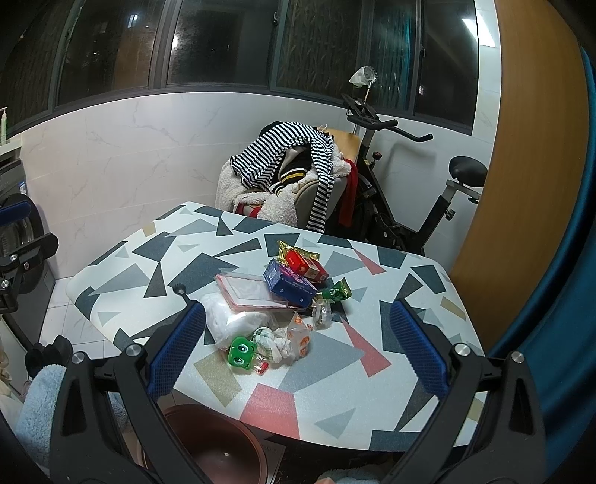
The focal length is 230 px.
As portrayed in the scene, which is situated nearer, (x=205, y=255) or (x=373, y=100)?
(x=205, y=255)

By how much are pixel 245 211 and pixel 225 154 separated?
1.444 feet

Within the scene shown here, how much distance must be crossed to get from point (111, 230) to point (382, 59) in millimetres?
2337

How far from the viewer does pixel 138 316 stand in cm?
34.6

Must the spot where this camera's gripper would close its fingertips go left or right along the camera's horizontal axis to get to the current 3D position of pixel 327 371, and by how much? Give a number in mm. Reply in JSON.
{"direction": "right", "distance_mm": 45}

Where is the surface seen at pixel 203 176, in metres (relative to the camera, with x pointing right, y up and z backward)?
(-0.539, 0.355, -1.201)

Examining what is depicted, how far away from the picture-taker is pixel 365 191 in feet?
4.044

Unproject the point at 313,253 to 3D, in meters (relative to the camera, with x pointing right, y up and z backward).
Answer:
(0.040, -0.040, -0.616)

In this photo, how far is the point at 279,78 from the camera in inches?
51.47

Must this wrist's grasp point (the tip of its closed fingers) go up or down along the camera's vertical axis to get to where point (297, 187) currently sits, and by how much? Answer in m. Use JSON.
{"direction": "up", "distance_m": 0.234}

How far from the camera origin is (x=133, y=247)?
530 millimetres

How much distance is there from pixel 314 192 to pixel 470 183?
674 millimetres

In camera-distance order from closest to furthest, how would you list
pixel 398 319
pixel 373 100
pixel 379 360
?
pixel 398 319, pixel 379 360, pixel 373 100

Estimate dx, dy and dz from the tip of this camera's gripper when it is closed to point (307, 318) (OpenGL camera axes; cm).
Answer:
(1.6, -11.5, -29.1)

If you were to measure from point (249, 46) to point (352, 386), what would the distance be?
1.706 meters

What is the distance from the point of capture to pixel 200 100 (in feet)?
3.220

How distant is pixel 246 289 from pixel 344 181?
77.8cm

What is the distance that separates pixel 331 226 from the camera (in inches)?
45.23

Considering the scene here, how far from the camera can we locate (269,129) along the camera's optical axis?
1.116 meters

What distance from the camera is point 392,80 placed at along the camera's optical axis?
1411 mm

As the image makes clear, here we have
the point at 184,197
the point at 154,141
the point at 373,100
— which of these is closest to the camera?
the point at 154,141

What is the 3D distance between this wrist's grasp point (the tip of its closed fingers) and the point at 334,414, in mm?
248

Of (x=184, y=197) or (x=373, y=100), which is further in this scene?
(x=373, y=100)

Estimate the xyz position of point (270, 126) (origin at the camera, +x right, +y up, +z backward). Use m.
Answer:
(-0.149, 0.609, -1.129)

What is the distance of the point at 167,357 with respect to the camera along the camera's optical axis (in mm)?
69

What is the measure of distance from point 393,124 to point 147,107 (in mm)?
1193
